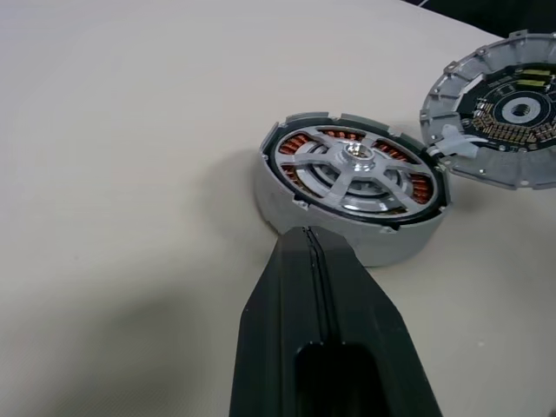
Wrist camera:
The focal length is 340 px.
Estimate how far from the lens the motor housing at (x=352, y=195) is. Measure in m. about 0.155m
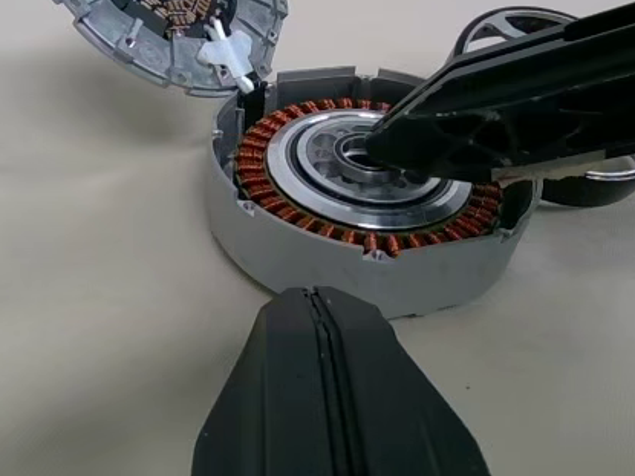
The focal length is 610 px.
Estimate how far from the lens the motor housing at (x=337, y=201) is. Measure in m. about 0.163m
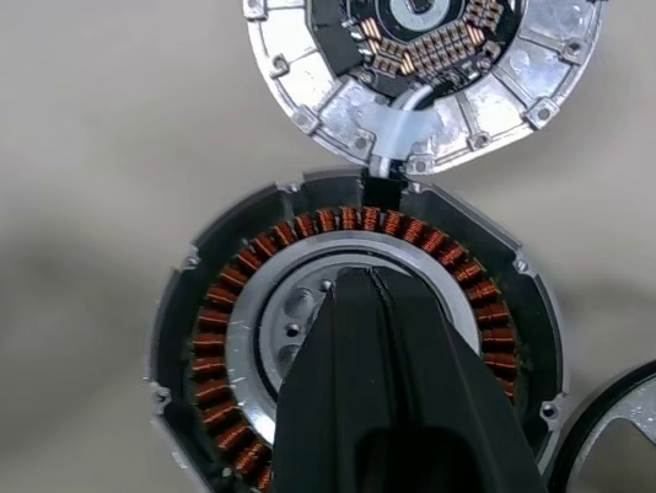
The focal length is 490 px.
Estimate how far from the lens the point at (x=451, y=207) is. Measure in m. about 0.129m
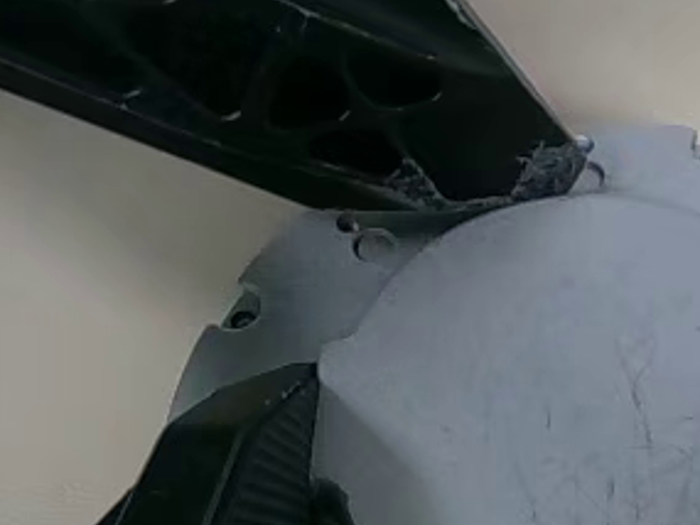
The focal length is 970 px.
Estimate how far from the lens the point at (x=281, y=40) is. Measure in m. about 0.083m
